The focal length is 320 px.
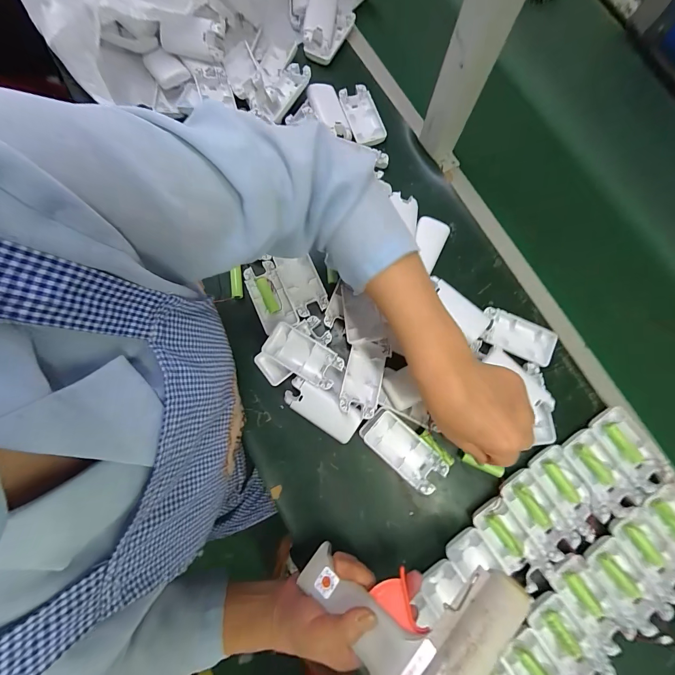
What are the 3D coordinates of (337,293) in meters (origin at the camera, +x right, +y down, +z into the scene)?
(0.000, -0.056, 0.405)

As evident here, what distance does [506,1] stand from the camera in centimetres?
27.9

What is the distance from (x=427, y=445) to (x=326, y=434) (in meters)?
0.119

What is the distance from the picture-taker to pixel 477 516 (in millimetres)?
361

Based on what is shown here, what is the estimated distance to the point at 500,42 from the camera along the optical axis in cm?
31.4

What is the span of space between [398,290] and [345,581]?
0.293 meters

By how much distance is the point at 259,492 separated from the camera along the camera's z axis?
18.03 inches

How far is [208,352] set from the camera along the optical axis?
286 millimetres

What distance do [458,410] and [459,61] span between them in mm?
360

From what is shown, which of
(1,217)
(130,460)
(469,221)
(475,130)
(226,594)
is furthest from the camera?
(475,130)

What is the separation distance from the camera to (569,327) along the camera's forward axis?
16.49 inches

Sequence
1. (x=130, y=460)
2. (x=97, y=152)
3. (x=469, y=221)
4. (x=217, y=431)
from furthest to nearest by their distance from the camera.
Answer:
(x=469, y=221)
(x=217, y=431)
(x=130, y=460)
(x=97, y=152)

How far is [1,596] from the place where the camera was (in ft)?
0.540

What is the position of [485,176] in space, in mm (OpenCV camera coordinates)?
(296, -323, 631)

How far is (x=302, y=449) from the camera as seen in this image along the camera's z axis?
38.6 cm

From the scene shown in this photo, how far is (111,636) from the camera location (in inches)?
7.97

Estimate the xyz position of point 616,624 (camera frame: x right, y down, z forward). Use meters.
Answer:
(0.303, 0.312, 0.343)

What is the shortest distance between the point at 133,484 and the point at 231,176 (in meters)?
0.216

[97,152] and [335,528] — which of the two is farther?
[335,528]

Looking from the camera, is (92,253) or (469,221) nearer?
(92,253)

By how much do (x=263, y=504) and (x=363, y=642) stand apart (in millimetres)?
230

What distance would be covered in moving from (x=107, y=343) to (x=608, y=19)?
34.18 inches

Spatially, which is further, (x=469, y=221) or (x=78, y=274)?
(x=469, y=221)
